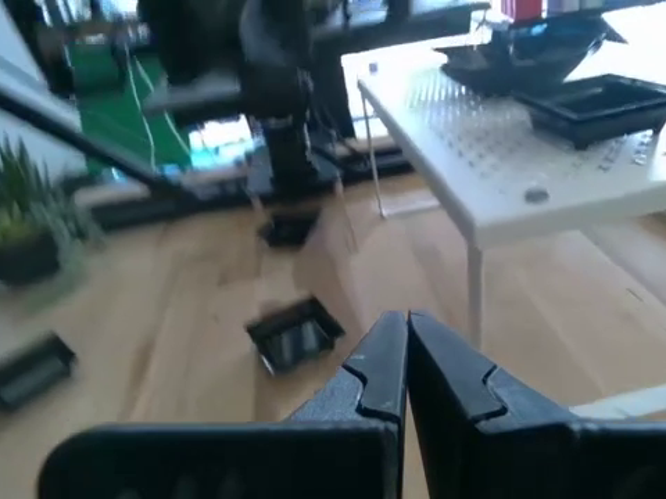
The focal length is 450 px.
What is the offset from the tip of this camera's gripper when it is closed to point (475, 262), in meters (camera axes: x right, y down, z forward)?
(0.040, -0.013, 0.074)

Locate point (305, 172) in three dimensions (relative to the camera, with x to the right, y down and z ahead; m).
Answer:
(-0.034, -0.101, 0.595)

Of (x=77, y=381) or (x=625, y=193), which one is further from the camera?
(x=77, y=381)

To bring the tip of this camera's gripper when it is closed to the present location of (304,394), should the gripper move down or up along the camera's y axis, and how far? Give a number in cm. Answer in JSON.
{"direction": "down", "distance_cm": 8.2}

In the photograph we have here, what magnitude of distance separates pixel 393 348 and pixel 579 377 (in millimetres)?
255

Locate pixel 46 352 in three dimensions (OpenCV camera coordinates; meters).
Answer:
(-0.239, 0.086, 0.391)

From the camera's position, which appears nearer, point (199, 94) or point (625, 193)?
point (625, 193)

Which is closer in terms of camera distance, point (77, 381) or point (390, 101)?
point (390, 101)

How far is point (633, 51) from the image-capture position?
333 mm

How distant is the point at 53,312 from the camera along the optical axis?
46.4 cm

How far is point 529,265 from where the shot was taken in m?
0.385

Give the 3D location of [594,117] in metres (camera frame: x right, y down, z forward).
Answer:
(0.119, -0.060, 0.194)

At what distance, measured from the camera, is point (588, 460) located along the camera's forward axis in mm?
33

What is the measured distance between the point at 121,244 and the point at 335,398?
1.871 feet

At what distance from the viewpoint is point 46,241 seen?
50.0 centimetres

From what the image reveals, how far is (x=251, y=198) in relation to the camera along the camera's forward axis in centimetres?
58.4

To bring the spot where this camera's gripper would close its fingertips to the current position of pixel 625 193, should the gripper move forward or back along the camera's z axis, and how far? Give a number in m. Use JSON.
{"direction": "forward", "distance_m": 0.059}

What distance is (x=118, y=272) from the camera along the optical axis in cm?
51.0

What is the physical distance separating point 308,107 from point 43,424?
411 millimetres

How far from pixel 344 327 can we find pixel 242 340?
86mm

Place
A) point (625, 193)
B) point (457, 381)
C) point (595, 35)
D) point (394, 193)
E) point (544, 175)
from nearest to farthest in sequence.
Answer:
point (457, 381)
point (625, 193)
point (544, 175)
point (595, 35)
point (394, 193)

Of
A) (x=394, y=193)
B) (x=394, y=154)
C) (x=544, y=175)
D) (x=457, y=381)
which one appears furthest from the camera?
(x=394, y=154)

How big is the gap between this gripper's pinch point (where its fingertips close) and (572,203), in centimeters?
10.2

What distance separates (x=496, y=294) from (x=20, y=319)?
0.455 meters

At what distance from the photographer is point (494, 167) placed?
20.4 centimetres

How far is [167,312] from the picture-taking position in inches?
16.86

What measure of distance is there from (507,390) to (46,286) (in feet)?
1.819
